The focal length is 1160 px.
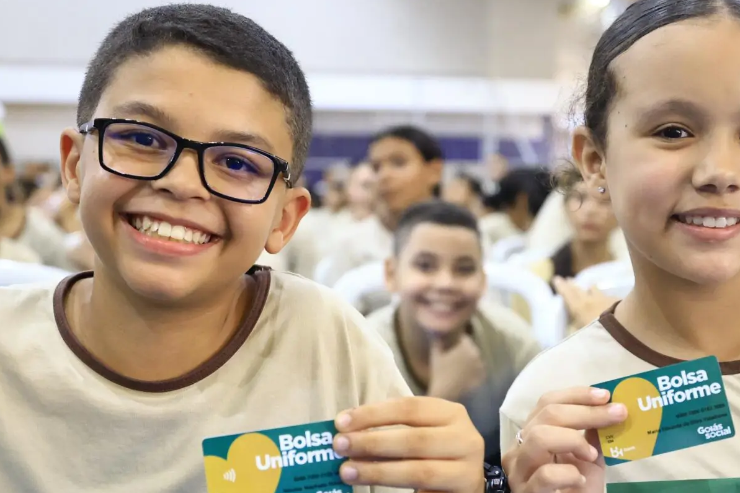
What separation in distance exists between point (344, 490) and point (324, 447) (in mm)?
43

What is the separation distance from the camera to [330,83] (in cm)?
1315

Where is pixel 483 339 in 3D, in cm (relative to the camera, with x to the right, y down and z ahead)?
(24, 20, 245)

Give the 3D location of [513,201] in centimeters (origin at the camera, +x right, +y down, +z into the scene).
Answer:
(79, -25, 635)

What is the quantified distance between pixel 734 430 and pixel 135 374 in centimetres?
54

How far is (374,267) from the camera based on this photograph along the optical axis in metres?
3.15

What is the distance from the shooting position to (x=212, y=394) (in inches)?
41.7

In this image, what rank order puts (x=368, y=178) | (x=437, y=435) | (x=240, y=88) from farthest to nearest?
(x=368, y=178)
(x=240, y=88)
(x=437, y=435)

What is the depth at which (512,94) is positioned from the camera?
45.8 ft

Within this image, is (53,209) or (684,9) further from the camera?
(53,209)

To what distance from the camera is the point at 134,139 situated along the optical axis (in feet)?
3.47

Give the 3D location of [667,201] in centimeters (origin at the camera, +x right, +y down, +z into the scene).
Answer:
(27, -4, 106)

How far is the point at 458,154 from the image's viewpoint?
13.8 meters

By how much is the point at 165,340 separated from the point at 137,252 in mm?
93

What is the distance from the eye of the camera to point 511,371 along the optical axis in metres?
2.38

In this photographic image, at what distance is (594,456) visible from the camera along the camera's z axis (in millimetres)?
899

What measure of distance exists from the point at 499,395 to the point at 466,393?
0.25 ft

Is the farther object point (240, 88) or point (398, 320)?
point (398, 320)

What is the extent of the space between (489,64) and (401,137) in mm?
10091

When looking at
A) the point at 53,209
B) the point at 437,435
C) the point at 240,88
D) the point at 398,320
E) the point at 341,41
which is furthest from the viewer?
the point at 341,41

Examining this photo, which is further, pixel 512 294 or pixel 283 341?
pixel 512 294

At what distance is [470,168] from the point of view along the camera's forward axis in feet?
44.1

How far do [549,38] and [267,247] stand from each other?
1362 cm
